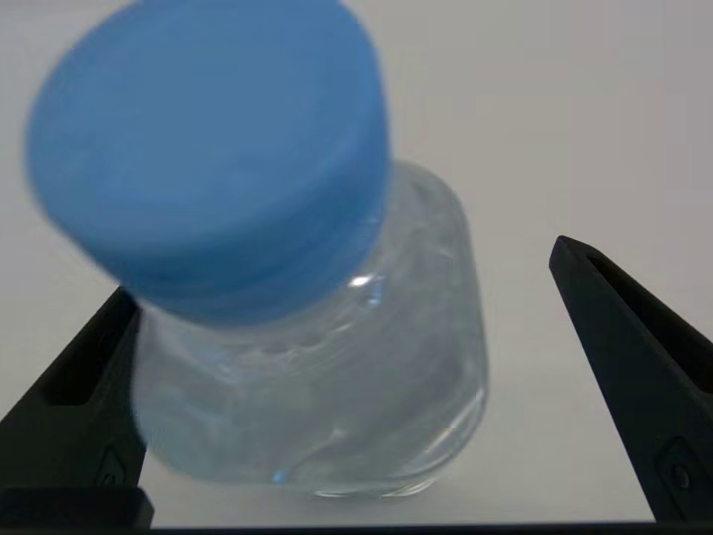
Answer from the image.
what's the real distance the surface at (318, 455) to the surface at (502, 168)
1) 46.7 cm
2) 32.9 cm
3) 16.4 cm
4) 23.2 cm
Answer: 3
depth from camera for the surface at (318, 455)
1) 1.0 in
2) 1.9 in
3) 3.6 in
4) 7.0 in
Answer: 4
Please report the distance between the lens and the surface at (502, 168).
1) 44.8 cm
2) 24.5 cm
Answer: 2
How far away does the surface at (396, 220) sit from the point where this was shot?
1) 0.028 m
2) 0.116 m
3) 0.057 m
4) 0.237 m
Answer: 4
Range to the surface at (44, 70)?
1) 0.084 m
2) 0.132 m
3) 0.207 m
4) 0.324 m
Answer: 4
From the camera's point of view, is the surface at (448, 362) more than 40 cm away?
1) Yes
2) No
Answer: 2
